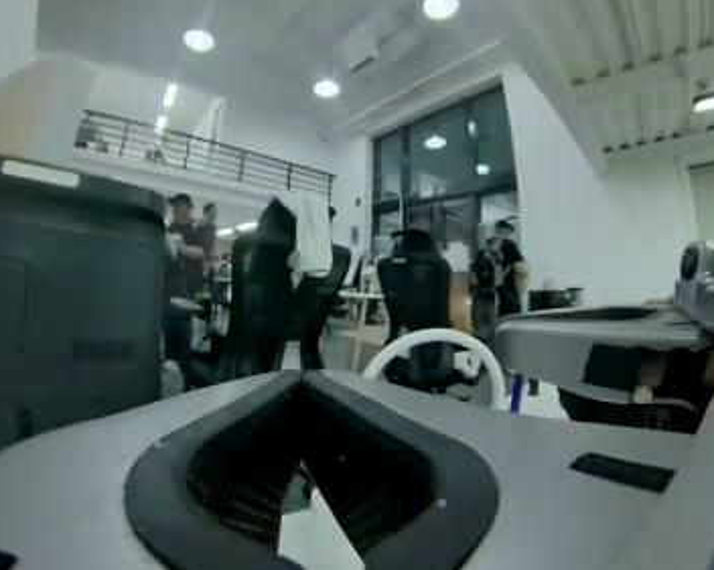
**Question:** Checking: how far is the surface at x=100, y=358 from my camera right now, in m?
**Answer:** I'd estimate 0.459 m.

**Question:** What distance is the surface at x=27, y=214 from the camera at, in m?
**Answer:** Approximately 0.331 m.

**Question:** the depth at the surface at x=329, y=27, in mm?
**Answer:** It's 3834 mm away.

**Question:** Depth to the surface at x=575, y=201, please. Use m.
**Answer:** I'd estimate 3.735 m.

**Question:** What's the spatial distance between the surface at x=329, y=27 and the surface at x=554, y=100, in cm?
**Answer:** ~372.7 cm

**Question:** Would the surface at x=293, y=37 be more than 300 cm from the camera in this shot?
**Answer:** yes

